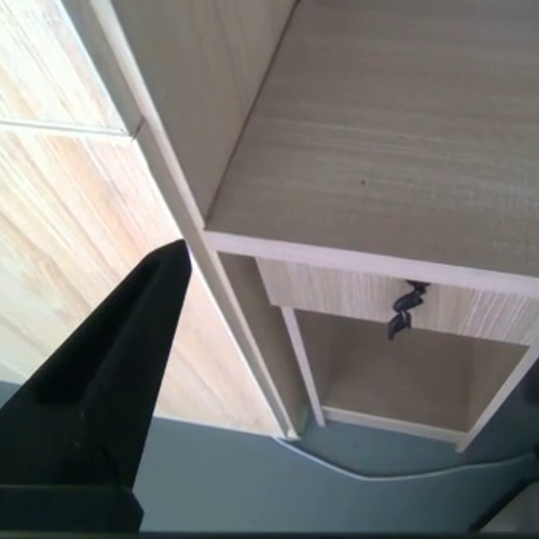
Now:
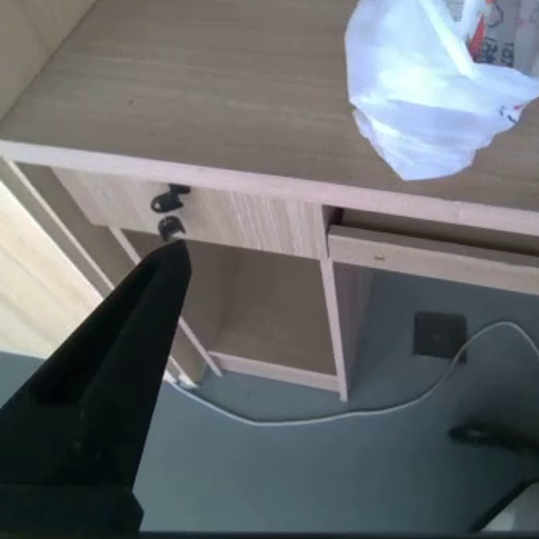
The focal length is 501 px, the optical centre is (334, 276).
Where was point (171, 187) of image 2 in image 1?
[412, 283]
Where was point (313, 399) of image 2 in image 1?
[426, 452]
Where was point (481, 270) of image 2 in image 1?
out of view
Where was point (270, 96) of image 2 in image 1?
[527, 175]
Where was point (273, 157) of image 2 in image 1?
out of view
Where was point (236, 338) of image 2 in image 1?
[349, 390]
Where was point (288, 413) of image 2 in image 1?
[401, 467]
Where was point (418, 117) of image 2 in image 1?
out of view
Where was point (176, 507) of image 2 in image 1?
out of view
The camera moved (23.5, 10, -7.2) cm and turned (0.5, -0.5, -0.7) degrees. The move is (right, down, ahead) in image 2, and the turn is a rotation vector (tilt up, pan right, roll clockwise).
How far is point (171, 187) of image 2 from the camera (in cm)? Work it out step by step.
Match in image 1: (412, 283)
Lens distortion: small
With the camera's turn undone = (412, 283) rotated by (-0.5, 0.5, 0.7) degrees = (416, 288)
Parallax in x = 416 − 171 = 245 px
Pixels from centre = 416 − 334 = 82 px
Depth = (focal length × move right − pixels from centre × move ahead) / parallax = (501 × 23.5 − 82 × (-7.2)) / 245 = (11773.5 − (-590.4)) / 245 = 12363.9 / 245 = 50.5 cm
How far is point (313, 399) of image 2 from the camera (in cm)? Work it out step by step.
Match in image 1: (426, 452)
Lens distortion: small
With the camera's turn undone = (426, 452) rotated by (-0.5, 0.5, 0.7) degrees = (429, 458)
Parallax in x = 429 − 313 = 116 px
Pixels from centre = 429 − 334 = 95 px
Depth = (focal length × move right − pixels from centre × move ahead) / parallax = (501 × 23.5 − 95 × (-7.2)) / 116 = (11773.5 − (-684)) / 116 = 12457.5 / 116 = 107.4 cm
